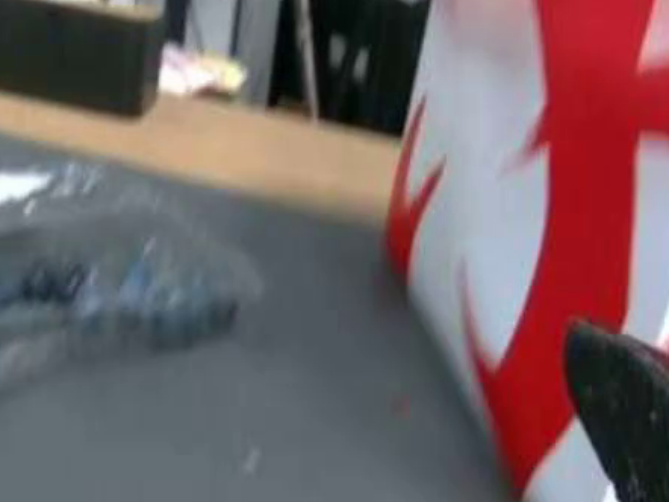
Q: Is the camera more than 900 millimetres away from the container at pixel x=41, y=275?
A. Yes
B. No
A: B.
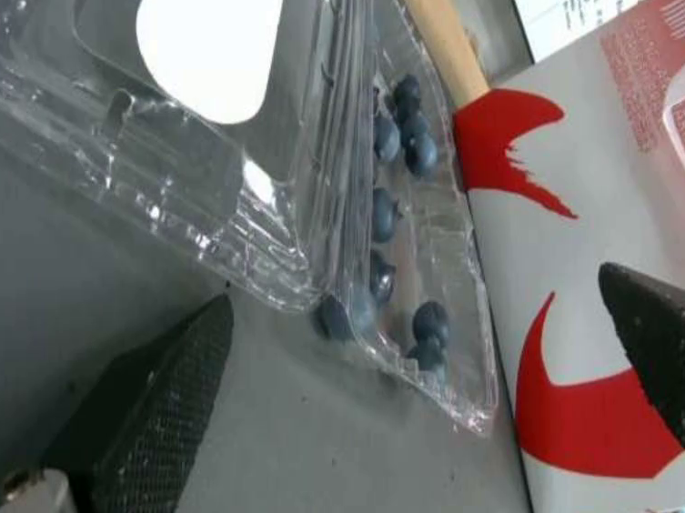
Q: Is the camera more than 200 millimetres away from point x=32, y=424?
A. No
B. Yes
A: A.
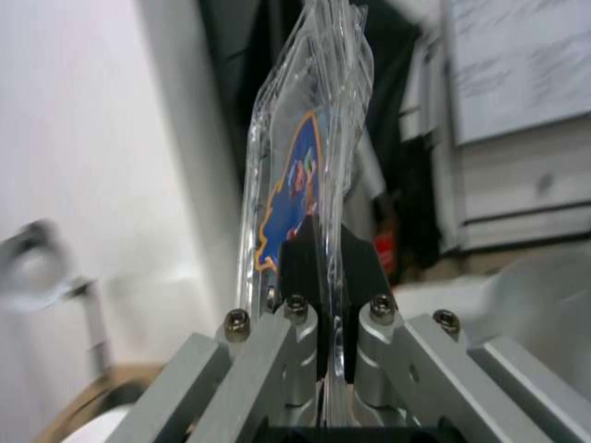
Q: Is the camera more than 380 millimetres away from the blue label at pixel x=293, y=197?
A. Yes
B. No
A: B.
